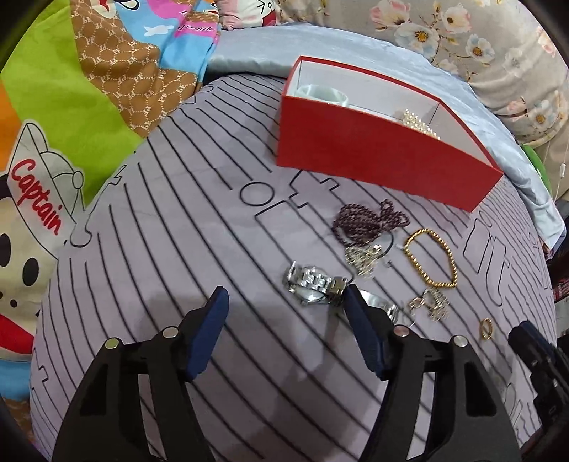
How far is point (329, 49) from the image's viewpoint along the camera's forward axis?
1.265 feet

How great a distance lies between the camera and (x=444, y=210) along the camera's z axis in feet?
0.584

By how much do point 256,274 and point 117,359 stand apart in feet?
0.302

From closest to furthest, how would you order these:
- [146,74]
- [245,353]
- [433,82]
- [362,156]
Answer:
[245,353]
[362,156]
[146,74]
[433,82]

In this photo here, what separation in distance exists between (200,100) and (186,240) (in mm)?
225

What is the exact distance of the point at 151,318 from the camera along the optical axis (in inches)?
4.16

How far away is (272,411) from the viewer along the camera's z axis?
8.8cm

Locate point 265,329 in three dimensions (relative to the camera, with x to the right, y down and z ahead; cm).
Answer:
(-1.1, 5.6, 11.4)

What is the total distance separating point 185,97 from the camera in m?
0.279

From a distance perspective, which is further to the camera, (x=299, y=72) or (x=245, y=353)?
(x=299, y=72)

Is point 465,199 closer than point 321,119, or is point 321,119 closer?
point 321,119

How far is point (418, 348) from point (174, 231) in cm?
15.2

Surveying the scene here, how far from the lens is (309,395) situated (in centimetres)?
9.5

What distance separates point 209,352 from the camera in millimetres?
79

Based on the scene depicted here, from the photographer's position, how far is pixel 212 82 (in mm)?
287

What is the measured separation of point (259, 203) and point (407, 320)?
135mm

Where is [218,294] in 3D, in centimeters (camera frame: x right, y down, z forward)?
(-3.3, 3.2, 10.3)

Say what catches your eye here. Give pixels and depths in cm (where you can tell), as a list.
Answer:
- pale bangle (322, 93)
- dark bead necklace (363, 222)
- gold bead bracelet (432, 258)
- red box (373, 156): 15.8 cm
- gold ring (486, 328)
- colourful cartoon quilt (71, 107)
